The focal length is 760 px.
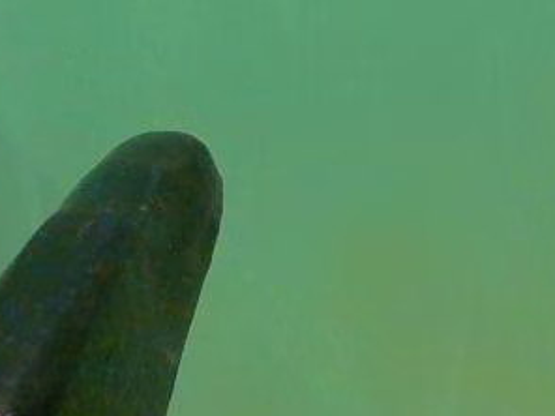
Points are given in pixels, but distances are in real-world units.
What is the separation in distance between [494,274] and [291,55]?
7.1cm

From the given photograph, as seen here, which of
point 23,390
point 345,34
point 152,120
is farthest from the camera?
point 152,120

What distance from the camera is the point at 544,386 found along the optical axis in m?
0.20

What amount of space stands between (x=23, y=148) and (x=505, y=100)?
0.12 metres

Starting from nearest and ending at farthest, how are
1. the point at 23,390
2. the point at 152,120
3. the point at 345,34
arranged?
the point at 23,390 < the point at 345,34 < the point at 152,120

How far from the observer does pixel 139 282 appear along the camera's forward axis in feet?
0.25

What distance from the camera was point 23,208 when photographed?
0.22 m

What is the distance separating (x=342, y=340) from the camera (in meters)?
0.21

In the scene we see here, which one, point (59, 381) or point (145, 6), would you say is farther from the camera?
point (145, 6)

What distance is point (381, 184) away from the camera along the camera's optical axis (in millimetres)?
175

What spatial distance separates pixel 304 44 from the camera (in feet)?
0.52

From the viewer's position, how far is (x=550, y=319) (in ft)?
0.60

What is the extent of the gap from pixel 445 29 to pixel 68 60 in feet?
0.29

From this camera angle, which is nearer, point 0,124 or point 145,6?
point 145,6

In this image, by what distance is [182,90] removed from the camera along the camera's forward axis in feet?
0.58

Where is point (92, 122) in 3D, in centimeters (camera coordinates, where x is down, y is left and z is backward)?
(-2.1, 4.4, -19.1)

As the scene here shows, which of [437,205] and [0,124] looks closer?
[437,205]

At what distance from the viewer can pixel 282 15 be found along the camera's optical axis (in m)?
0.16

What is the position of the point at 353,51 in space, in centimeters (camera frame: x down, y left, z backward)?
(-3.3, -1.6, -15.7)

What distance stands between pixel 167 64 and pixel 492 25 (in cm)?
7.3

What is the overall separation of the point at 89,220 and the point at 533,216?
0.12 m

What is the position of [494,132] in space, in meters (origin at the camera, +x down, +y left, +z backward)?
(-0.016, -0.046, -0.158)
